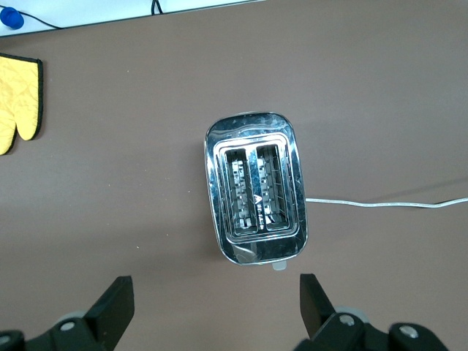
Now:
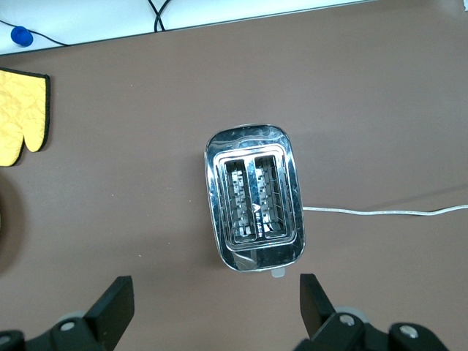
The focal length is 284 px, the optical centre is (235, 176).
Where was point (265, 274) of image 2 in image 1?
[266, 267]
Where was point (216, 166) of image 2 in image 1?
[216, 155]
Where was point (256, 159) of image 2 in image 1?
[258, 148]
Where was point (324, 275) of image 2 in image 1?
[327, 268]
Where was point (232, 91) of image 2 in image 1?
[232, 78]
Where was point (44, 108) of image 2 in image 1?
[36, 94]
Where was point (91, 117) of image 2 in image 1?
[86, 104]
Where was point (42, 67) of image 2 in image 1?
[34, 51]
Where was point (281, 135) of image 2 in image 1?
[285, 124]
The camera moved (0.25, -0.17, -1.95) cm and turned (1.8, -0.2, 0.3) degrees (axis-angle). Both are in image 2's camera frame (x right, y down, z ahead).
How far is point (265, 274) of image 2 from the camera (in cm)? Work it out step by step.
In image 1: (266, 267)
Lens distortion: small
Corrected for the turn = (266, 267) rotated by (-1.8, 0.2, -0.3) degrees = (268, 277)
Shift in x = 268 - 265 = 3 px, too small to triangulate
Depth by eye ~ 65.4 cm
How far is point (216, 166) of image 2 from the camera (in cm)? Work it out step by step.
In image 1: (216, 155)
Lens distortion: small
Corrected for the turn = (216, 155) rotated by (-1.8, 0.2, -0.3) degrees = (217, 164)
Shift in y = 164 - 166 = -2 px, too small to triangulate
Depth by eye ~ 48.2 cm
